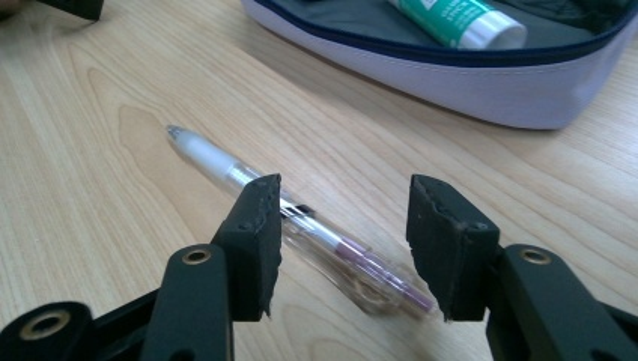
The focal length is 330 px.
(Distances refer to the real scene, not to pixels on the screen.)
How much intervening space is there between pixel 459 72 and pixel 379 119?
0.043 metres

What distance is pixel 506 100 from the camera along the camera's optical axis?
0.132 meters

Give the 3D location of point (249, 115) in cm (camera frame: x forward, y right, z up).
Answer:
(17.5, -3.7, 3.5)

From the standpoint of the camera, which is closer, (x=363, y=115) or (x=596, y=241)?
(x=596, y=241)

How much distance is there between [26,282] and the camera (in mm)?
134

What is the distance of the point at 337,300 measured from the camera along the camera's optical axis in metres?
0.114

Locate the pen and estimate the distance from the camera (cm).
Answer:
(301, 221), 12.3 cm

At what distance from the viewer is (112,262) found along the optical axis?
0.134 m

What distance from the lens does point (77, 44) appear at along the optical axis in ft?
0.810

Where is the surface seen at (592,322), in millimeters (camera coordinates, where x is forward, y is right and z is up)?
(50, 42, -22)

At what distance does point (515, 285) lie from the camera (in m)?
0.060

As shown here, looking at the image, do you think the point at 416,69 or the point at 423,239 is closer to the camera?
the point at 423,239

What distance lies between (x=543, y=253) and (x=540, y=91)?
0.087 metres

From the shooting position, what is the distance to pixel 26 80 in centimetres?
22.6

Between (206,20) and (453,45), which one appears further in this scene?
(206,20)

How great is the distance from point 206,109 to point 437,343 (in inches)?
6.20

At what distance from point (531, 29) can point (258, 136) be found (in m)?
0.155

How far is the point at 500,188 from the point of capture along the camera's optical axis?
5.17 inches

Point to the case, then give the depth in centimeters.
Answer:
(482, 83), 13.0 centimeters
